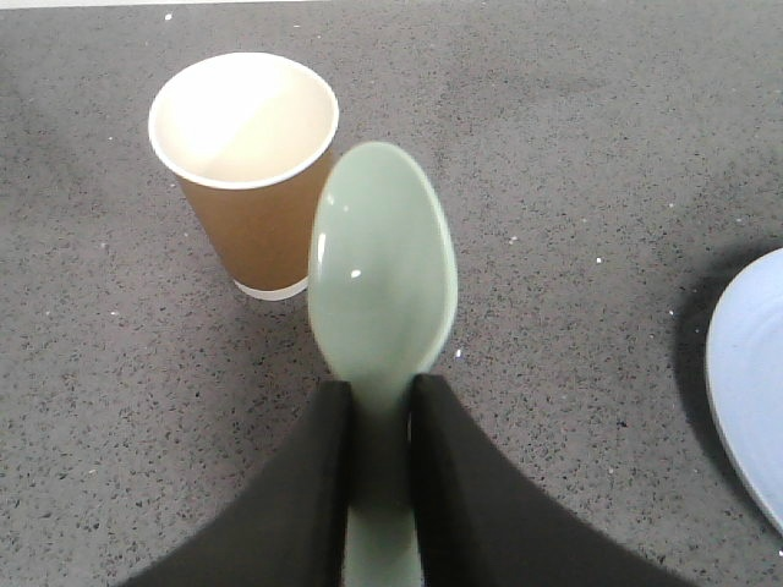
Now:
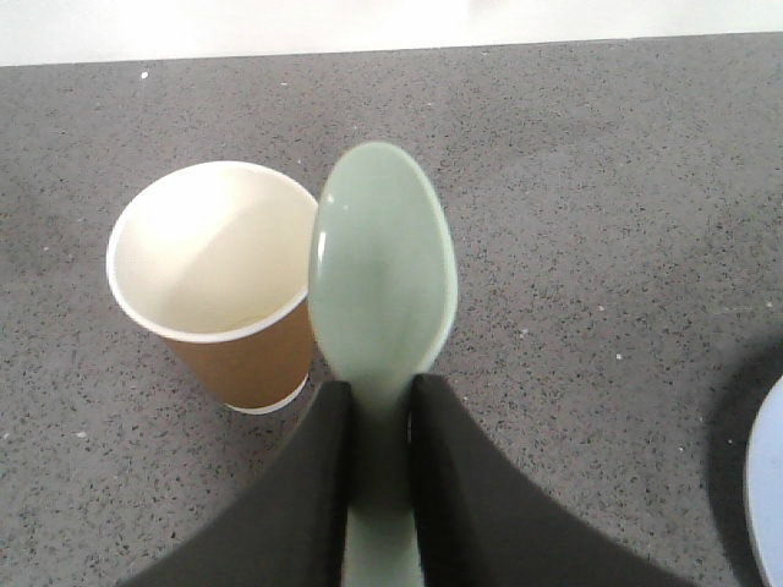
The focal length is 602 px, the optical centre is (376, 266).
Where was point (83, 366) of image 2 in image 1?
[116, 258]
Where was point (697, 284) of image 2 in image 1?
[674, 201]
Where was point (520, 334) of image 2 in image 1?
[510, 240]
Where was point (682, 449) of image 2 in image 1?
[653, 336]
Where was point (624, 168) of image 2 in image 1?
[610, 103]
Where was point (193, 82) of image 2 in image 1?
[214, 23]
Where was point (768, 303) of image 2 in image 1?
[738, 218]
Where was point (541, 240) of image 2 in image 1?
[532, 162]
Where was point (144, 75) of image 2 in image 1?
[168, 17]
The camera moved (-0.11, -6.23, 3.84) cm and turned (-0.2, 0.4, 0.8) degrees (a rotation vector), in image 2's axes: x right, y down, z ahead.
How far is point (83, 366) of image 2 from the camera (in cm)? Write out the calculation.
In image 1: (116, 258)
Lens distortion: small
Corrected for the turn = (116, 258) rotated by (0.2, -0.4, -0.8) degrees = (111, 260)
Disparity in y = 260 - 366 = -106 px
Pixels from centre = 260 - 266 = -6 px
Depth = (focal length · move down - pixels from centre · move ahead) / disparity = (602 · (-6.23) - (-6) · 3.84) / (-106) = (-3750.46 - (-23.04)) / (-106) = -3727.42 / (-106) = 35.2 cm
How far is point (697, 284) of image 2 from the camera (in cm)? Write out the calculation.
In image 1: (674, 201)
Lens distortion: small
Corrected for the turn = (674, 201) rotated by (0.2, -0.4, -0.8) degrees = (668, 195)
Disparity in y = 195 - 284 = -89 px
Pixels from centre = 195 - 266 = -71 px
Depth = (focal length · move down - pixels from centre · move ahead) / disparity = (602 · (-6.23) - (-71) · 3.84) / (-89) = (-3750.46 - (-272.64)) / (-89) = -3477.82 / (-89) = 39.1 cm
